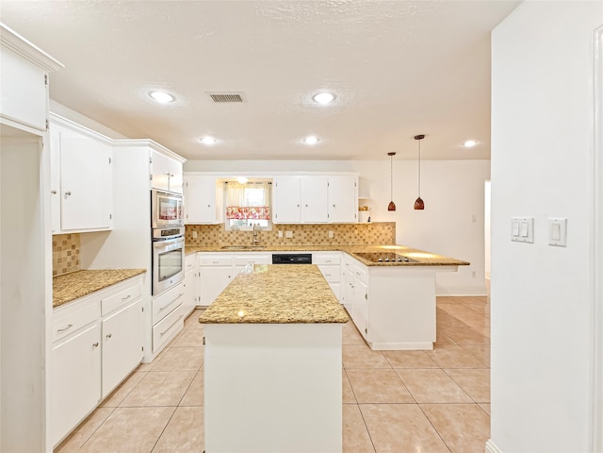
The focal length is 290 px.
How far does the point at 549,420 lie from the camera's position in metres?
1.20

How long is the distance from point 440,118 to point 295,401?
2.85m

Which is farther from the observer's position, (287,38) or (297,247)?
(297,247)

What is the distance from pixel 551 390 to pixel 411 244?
12.9 feet

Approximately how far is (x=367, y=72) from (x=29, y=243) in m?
2.20

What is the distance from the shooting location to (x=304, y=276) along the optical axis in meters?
2.27

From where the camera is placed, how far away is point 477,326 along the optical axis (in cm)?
365

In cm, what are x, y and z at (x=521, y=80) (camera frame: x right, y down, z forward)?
(104, -69, 136)

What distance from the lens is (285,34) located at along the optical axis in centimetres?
157

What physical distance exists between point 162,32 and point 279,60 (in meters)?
0.67

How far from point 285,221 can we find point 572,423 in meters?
3.81

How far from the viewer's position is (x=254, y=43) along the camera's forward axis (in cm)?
165

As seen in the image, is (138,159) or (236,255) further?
(236,255)

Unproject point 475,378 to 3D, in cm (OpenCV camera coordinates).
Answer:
(149, 130, 245)

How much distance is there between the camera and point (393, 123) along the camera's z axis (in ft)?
9.97

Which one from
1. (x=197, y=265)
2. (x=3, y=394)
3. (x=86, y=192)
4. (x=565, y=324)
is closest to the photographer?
(x=565, y=324)

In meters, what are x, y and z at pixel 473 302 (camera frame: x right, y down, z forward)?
(2.77, 1.22, 4.60)

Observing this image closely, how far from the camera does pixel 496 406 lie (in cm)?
155

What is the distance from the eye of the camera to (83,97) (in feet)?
7.72

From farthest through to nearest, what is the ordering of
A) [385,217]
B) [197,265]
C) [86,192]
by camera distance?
1. [385,217]
2. [197,265]
3. [86,192]

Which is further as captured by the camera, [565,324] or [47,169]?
[47,169]

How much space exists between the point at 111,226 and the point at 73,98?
111 centimetres

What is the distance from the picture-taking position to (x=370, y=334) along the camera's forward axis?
2980mm
